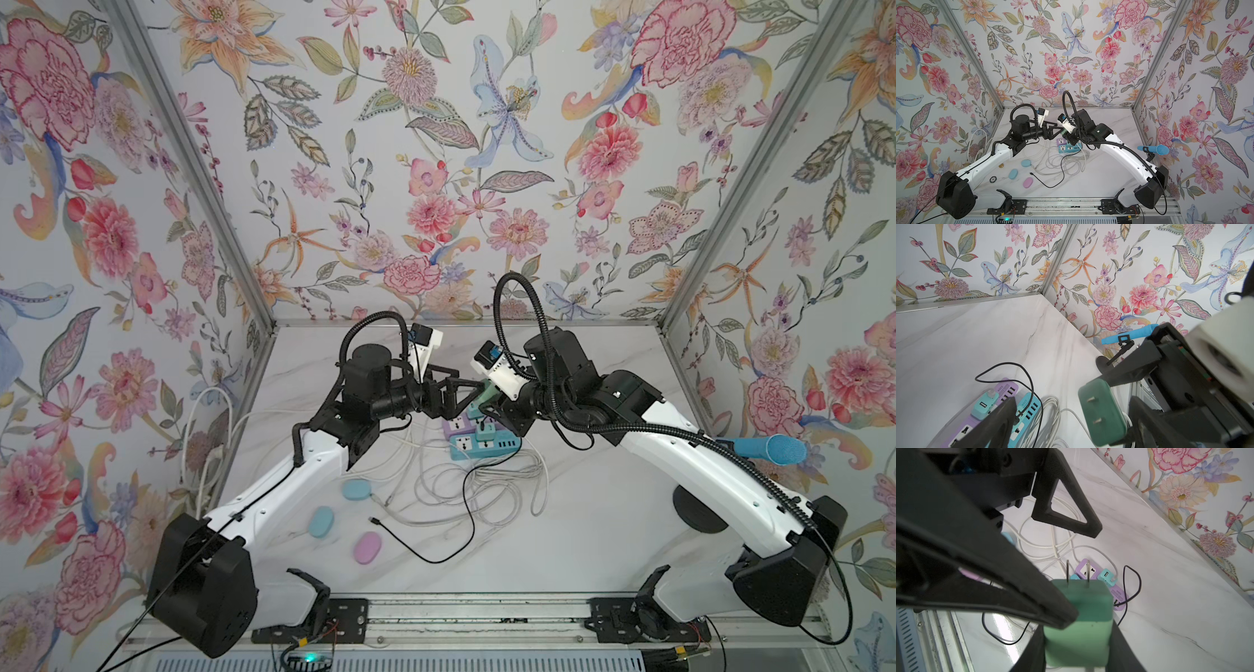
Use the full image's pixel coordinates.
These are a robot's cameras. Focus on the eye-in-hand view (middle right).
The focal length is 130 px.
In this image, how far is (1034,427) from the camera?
1.020 feet

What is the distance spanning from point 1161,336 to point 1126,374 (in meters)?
0.053

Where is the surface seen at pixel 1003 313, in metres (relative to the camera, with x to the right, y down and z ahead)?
(-0.288, -0.086, 0.502)

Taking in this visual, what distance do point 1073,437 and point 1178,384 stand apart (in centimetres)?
34.9

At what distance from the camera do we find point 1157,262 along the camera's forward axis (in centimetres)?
53.8

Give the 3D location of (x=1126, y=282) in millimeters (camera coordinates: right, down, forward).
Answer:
(250, -246, 613)

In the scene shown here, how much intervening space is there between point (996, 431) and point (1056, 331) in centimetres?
55.1

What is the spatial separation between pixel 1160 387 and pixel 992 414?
0.477ft

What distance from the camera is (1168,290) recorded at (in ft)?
1.809

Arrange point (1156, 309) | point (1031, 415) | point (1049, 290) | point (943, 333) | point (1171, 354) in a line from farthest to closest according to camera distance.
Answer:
point (1049, 290) > point (1156, 309) > point (943, 333) > point (1031, 415) > point (1171, 354)

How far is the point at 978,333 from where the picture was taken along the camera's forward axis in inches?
15.42

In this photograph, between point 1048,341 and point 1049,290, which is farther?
point 1049,290

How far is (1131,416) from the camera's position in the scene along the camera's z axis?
99 mm

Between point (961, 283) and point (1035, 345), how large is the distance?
1.048 feet

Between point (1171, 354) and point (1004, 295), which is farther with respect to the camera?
point (1004, 295)

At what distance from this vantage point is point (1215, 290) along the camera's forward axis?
0.488 m

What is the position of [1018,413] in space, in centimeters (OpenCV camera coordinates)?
(-13.4, 16.8, 29.6)

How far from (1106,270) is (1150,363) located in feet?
2.056

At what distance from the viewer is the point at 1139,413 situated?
84 millimetres

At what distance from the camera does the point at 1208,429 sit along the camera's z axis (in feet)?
0.280

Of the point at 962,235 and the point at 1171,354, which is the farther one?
the point at 962,235

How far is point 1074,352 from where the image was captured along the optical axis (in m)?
0.594

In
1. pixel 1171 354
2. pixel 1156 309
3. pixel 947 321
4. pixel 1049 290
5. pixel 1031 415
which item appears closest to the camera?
pixel 1171 354
